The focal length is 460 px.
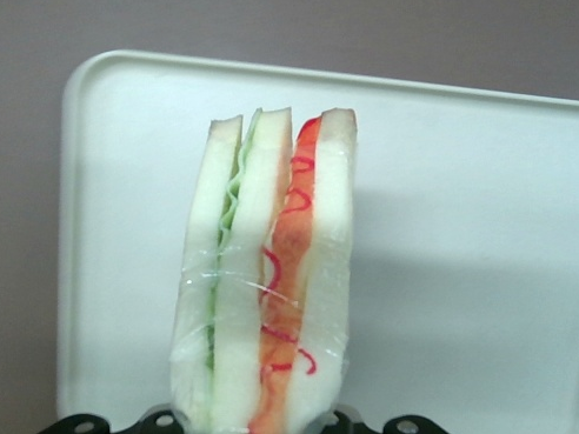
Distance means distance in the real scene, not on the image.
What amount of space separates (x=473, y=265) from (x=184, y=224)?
198mm

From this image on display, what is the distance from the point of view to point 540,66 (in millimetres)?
297

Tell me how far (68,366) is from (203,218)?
24.7 centimetres

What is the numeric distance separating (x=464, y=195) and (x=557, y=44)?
11.3 centimetres

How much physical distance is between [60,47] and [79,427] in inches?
10.21

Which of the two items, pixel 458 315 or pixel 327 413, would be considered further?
pixel 458 315

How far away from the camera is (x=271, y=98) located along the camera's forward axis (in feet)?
0.970

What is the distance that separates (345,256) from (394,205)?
19.4 cm

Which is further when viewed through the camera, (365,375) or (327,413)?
(365,375)

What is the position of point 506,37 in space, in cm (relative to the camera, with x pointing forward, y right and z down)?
(29.5, 14.0, -11.6)

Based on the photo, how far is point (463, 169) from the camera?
302mm

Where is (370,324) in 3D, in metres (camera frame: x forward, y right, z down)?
(0.311, 0.056, 0.074)

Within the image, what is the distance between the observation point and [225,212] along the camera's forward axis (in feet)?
0.424

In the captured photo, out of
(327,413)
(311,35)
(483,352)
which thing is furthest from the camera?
(483,352)

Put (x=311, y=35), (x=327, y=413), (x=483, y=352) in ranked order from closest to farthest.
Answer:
(x=327, y=413)
(x=311, y=35)
(x=483, y=352)

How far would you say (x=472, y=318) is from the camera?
0.312 m

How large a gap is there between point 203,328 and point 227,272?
0.016 meters

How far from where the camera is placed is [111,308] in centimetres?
30.8

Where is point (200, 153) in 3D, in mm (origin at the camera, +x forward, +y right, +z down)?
(299, -57, -41)

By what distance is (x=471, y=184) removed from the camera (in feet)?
0.995

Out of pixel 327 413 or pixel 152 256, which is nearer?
pixel 327 413

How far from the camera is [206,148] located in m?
0.142

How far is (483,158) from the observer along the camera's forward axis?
0.302 metres
